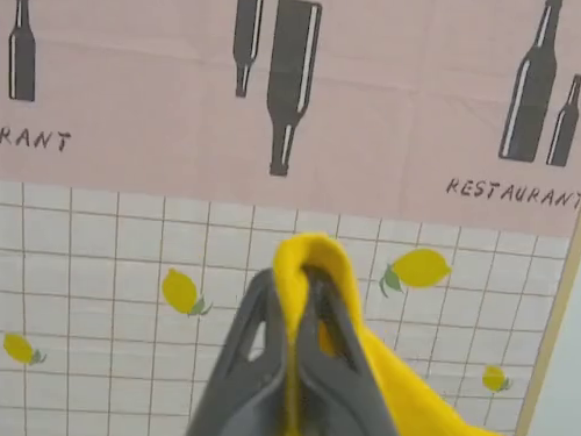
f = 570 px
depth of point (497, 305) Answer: 72.2 centimeters
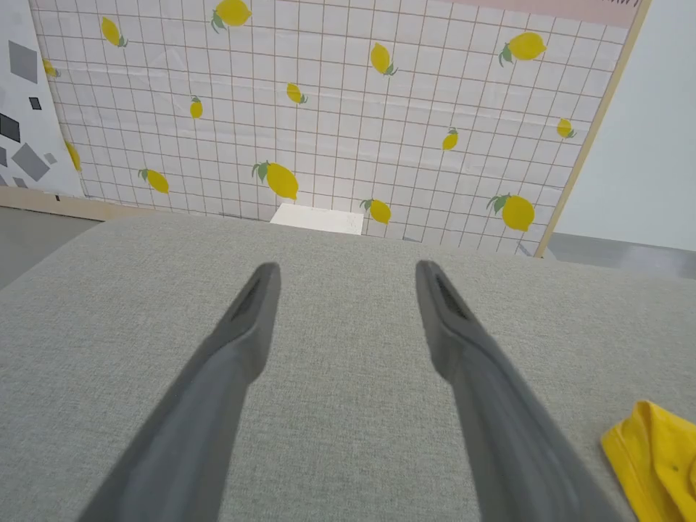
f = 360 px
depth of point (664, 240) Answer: 109.6 centimeters
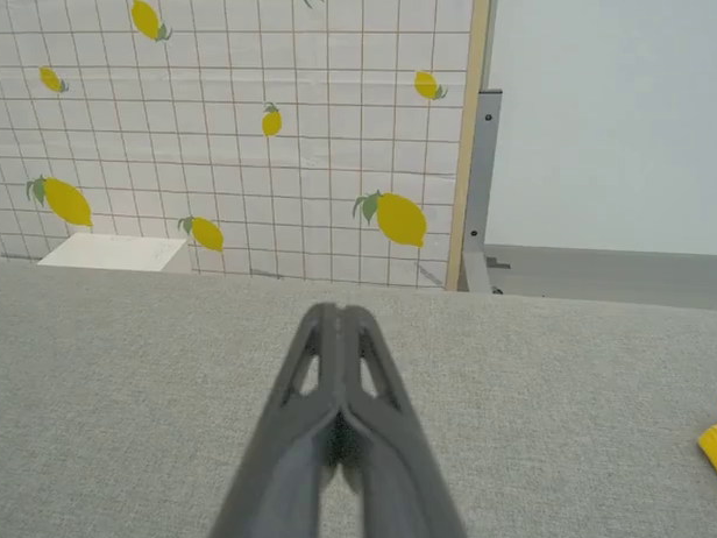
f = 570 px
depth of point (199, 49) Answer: 84.6 centimeters
